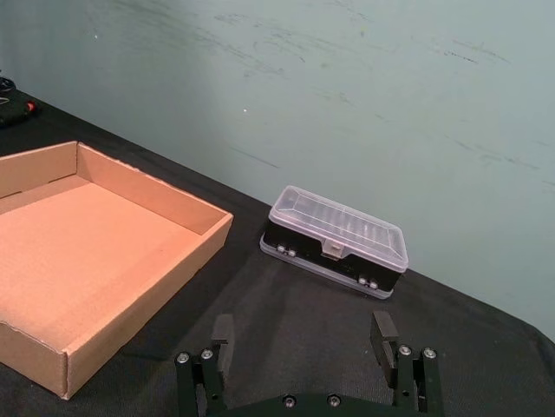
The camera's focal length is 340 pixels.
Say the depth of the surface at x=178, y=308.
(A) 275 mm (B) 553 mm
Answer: (A) 275 mm
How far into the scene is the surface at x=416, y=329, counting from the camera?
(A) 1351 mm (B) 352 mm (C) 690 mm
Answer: (B) 352 mm
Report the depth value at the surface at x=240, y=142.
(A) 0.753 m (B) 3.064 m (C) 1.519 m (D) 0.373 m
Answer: (A) 0.753 m
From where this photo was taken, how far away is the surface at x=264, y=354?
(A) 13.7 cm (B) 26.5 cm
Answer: (B) 26.5 cm
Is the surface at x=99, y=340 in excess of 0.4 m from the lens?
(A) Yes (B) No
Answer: (B) No
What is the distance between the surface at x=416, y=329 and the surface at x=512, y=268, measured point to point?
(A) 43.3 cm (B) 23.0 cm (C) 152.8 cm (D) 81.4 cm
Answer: (A) 43.3 cm
